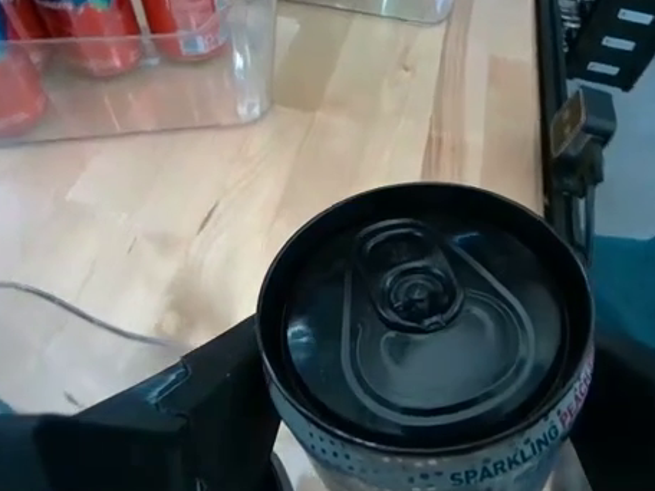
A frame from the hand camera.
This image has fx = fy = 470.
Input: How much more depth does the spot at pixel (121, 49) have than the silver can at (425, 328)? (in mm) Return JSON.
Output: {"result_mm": 246}
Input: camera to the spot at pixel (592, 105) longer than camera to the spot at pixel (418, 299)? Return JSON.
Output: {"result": true}
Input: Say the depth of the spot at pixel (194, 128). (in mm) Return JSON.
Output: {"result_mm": 375}
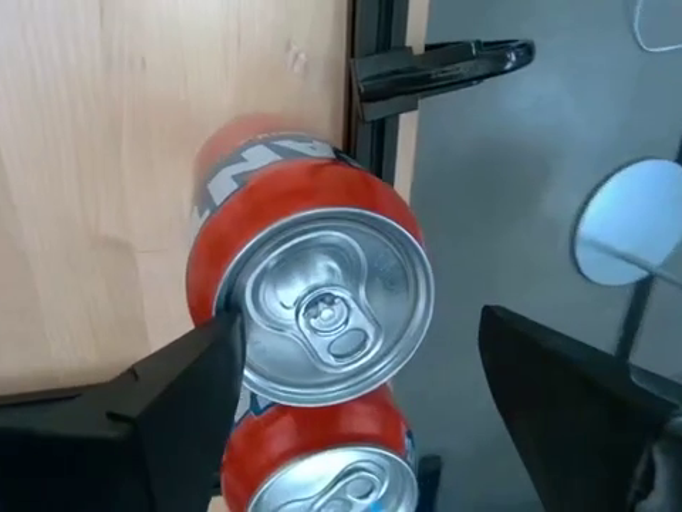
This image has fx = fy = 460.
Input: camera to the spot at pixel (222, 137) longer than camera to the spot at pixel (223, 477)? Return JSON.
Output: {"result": true}
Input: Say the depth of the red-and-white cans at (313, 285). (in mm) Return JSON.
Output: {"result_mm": 119}
